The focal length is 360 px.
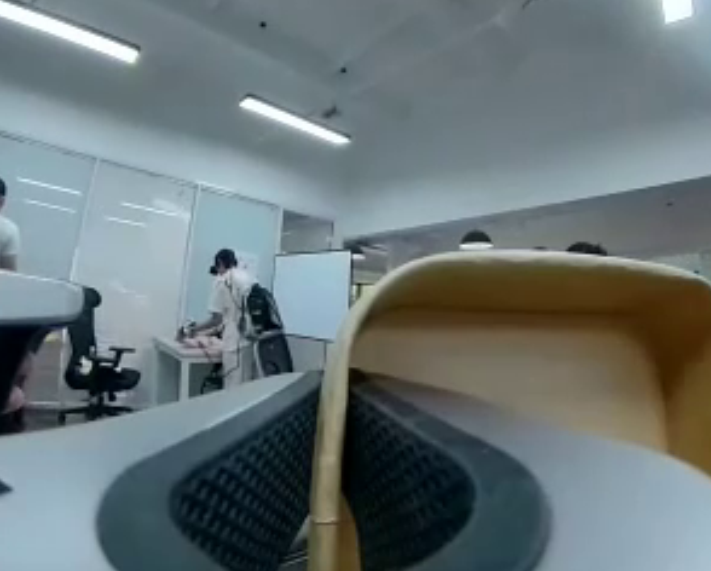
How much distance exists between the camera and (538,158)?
3.384m

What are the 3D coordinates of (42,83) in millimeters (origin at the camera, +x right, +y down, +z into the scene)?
(-3216, -1881, 2617)

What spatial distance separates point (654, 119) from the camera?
2.581 m

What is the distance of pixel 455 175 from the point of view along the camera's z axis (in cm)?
405.3

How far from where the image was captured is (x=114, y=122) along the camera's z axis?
3.193 meters

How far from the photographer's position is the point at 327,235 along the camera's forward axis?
5.433 meters

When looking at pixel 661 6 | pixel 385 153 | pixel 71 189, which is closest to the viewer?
pixel 661 6

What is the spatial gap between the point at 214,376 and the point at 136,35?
11.914 ft

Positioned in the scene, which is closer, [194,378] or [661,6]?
[661,6]

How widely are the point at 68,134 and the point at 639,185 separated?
18.021ft

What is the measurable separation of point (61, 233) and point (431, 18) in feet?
13.700

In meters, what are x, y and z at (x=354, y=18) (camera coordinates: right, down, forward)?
(0.009, -2.511, 2.881)

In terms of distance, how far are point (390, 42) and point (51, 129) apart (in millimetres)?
3628

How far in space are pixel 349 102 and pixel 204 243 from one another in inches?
96.21

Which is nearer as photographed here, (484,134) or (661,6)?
(661,6)

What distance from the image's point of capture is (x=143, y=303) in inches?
140.67

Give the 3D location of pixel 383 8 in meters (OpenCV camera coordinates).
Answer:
(0.284, -2.505, 2.739)

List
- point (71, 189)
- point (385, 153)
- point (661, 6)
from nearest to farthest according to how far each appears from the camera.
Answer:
point (661, 6) → point (71, 189) → point (385, 153)

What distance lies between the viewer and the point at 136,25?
2.671 meters

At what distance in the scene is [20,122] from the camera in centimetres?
255.1

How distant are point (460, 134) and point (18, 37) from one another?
16.607 feet

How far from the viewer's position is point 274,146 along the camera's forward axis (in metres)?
4.510
